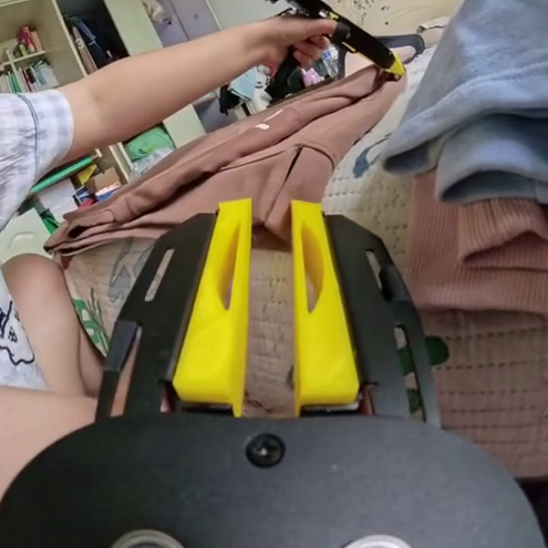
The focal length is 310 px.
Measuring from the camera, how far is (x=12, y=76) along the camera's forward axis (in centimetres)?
177.7

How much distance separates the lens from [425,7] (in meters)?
1.501

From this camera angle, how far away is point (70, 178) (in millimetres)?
2295

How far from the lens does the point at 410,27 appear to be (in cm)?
164.6

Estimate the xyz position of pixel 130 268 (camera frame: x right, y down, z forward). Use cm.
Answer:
(-17.4, -0.2, 35.9)

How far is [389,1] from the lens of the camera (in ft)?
5.297

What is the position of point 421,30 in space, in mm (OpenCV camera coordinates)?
(906, -1396, 1363)

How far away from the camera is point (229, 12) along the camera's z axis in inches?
89.99

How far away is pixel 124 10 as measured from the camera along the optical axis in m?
1.997

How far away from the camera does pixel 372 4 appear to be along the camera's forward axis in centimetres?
169.5

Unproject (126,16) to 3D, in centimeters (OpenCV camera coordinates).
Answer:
(-139.1, -229.5, 203.0)

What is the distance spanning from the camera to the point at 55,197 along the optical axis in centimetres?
217.3
